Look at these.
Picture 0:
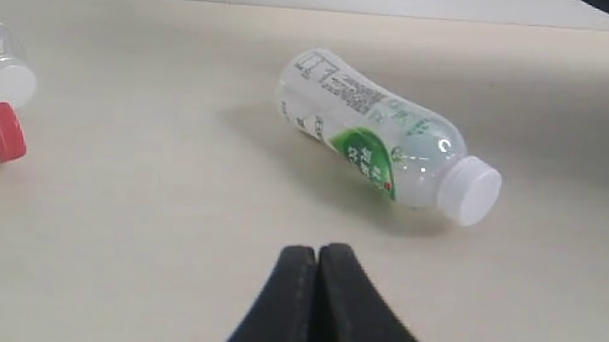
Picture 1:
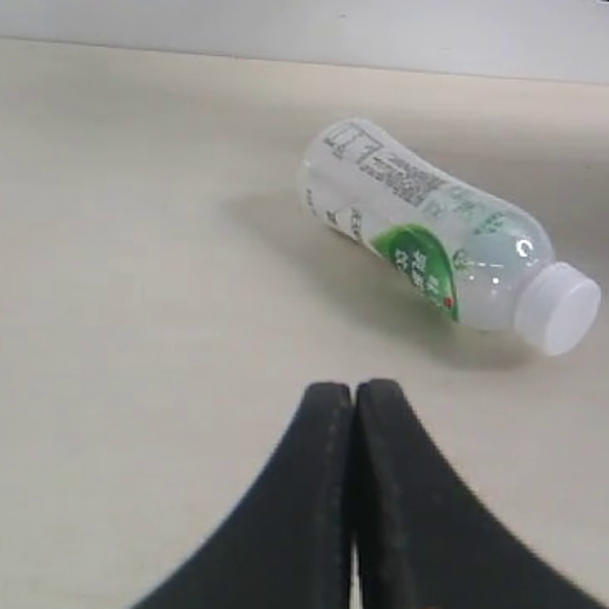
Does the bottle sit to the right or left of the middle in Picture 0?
right
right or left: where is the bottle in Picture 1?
right
